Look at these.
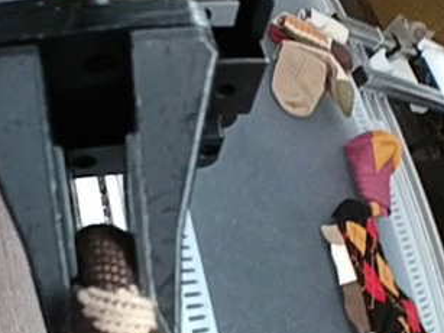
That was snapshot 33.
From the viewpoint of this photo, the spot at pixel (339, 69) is 641 millimetres away.
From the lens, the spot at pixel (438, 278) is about 673 millimetres away.
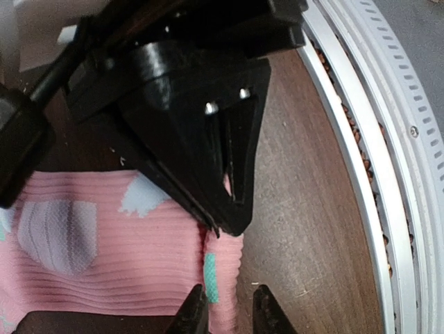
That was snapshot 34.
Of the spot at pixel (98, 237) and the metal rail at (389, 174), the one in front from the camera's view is the spot at pixel (98, 237).
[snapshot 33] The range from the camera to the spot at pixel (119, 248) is 97 millimetres.
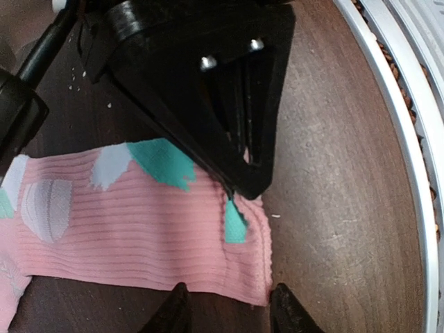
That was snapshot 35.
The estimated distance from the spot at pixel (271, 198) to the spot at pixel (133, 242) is 75 millimetres.
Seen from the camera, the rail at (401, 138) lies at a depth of 112 millimetres.
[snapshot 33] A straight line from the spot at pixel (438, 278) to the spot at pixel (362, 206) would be 199 millimetres long.
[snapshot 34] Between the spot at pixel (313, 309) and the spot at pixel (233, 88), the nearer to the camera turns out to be the spot at pixel (233, 88).
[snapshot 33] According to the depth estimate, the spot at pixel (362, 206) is 604 millimetres from the camera.
